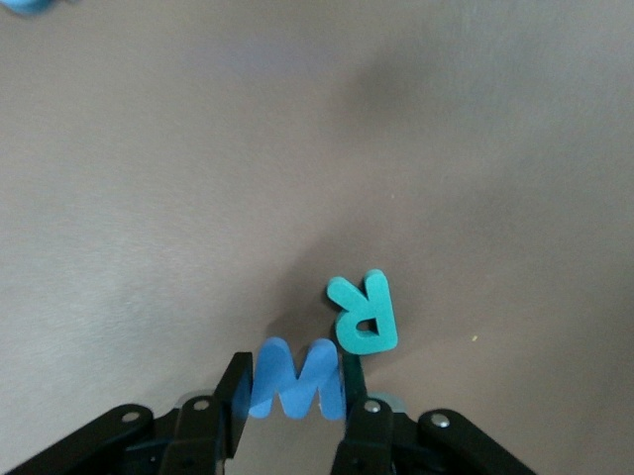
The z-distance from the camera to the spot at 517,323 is 17.0 centimetres.
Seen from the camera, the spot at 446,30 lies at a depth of 15.3 centimetres.
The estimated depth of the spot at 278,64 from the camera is 15.4 centimetres.
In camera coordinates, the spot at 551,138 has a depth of 15.9 centimetres.
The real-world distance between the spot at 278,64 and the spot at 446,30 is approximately 6.9 centimetres.
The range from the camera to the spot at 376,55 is 15.4 centimetres.
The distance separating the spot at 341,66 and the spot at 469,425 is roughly 13.5 centimetres.
